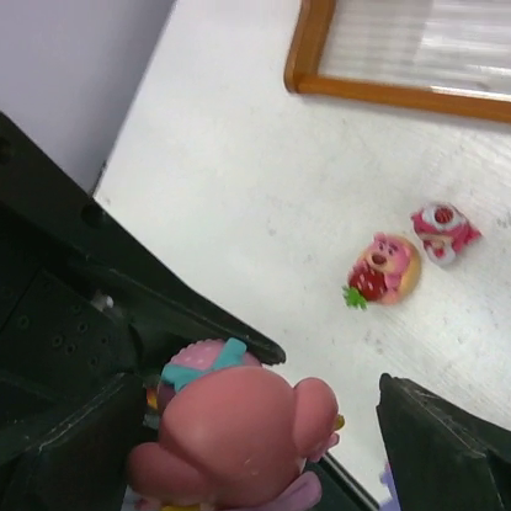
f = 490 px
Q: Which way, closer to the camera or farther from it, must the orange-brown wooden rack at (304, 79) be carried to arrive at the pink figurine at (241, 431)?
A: Closer.
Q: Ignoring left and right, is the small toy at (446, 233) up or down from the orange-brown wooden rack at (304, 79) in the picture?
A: Down.
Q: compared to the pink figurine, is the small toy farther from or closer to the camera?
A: Farther.
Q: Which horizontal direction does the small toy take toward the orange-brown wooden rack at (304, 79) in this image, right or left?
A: Left.
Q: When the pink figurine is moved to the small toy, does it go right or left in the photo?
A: Right.
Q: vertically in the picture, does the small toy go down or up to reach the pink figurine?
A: Down.
